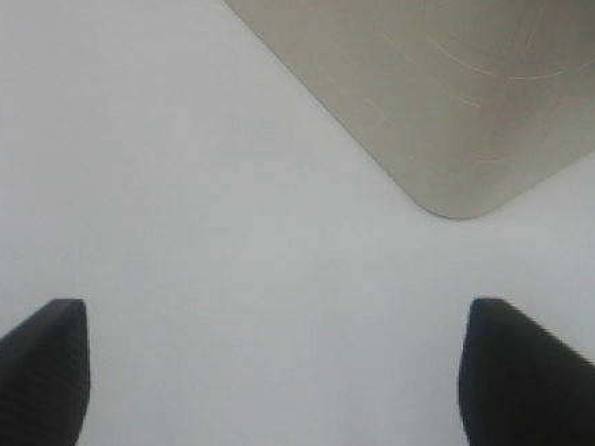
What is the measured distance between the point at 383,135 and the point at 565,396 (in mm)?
343

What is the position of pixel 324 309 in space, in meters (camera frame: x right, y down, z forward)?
(0.015, 0.049, 0.391)

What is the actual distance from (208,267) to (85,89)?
0.584 feet

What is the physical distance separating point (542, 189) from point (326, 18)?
0.18 meters

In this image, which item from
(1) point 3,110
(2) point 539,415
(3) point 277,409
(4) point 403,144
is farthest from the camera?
(1) point 3,110

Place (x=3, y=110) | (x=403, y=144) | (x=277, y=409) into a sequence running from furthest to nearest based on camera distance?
(x=3, y=110)
(x=403, y=144)
(x=277, y=409)

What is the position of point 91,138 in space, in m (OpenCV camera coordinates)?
(-0.140, -0.058, 0.459)

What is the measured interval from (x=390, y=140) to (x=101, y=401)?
0.728ft

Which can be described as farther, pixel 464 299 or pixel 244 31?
pixel 244 31

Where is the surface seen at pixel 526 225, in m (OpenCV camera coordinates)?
(0.141, 0.001, 0.429)

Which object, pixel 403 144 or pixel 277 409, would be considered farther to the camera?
pixel 403 144

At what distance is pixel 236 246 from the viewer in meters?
0.41

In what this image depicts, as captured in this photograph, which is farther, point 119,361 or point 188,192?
point 188,192

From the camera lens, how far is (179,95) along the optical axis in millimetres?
483

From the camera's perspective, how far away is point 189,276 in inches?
15.77

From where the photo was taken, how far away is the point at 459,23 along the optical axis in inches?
12.11

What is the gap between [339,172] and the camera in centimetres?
44.9

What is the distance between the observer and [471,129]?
1.156 feet

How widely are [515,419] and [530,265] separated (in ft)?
1.07

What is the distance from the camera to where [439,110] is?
35.8 cm

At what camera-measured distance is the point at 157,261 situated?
15.97 inches

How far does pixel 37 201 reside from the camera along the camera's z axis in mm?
427

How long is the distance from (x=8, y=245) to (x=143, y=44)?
7.56 inches
